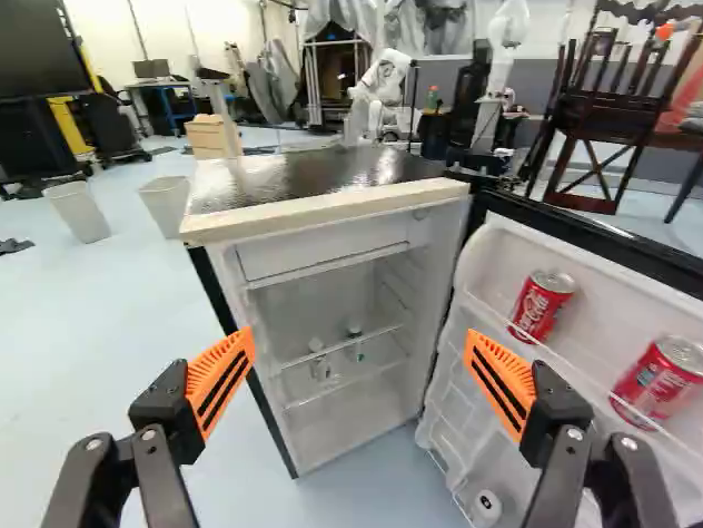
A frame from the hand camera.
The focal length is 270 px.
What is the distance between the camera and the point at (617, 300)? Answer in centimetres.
29.8 cm
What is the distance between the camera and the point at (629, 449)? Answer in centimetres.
8.7 cm
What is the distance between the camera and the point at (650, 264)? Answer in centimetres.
26.4 cm
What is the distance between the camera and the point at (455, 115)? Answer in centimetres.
243.9 cm
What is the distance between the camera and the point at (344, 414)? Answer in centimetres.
84.8 cm
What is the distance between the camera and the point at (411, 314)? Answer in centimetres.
74.2 cm
